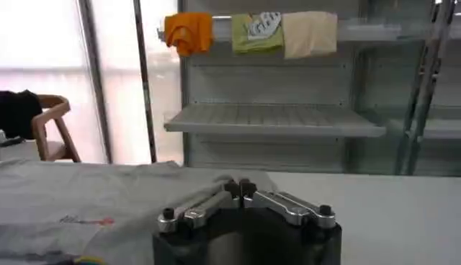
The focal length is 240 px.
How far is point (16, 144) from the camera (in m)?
1.49
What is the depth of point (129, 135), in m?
1.74
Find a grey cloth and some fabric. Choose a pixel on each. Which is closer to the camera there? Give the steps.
Grey cloth: pixel (58, 196), depth ≈ 37.8 cm
Fabric: pixel (256, 29), depth ≈ 87.4 cm
Compare the depths: 37.8 < 87.4
Closer to the camera: grey cloth
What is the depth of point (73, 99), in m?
1.74
